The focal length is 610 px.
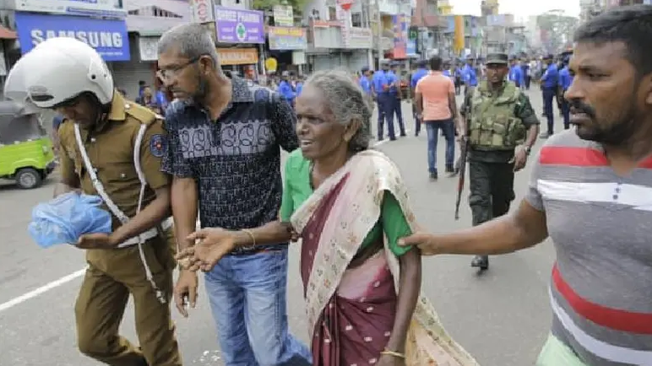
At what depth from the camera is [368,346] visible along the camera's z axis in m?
2.01

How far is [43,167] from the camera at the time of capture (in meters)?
10.3

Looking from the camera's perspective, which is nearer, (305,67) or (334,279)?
(334,279)

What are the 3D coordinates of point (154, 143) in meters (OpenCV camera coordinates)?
(-0.73, -0.17, 2.61)

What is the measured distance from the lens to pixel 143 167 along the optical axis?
2.61 m

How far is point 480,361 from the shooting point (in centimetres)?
328

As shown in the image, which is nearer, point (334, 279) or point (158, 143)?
point (334, 279)

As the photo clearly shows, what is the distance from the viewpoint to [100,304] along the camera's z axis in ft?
9.16

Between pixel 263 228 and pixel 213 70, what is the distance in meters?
0.68

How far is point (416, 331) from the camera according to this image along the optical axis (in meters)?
2.04

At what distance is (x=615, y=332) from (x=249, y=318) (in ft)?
4.84

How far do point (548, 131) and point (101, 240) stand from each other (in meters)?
10.7

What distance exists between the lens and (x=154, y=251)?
2841 mm

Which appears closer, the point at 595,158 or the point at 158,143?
the point at 595,158

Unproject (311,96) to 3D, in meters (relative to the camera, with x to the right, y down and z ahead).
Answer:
(-0.05, -0.28, 2.00)

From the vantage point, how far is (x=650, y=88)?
136cm

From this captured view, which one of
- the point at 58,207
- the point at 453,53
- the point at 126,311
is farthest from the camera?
the point at 453,53

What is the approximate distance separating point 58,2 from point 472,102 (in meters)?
13.5

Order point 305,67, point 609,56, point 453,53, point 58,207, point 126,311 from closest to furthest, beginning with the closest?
point 609,56, point 58,207, point 126,311, point 305,67, point 453,53

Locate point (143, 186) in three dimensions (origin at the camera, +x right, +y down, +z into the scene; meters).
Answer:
(-0.80, 0.02, 2.68)

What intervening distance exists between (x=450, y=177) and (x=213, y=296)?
616 cm

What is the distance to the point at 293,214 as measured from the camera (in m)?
2.10

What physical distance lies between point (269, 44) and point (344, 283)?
25.0 meters
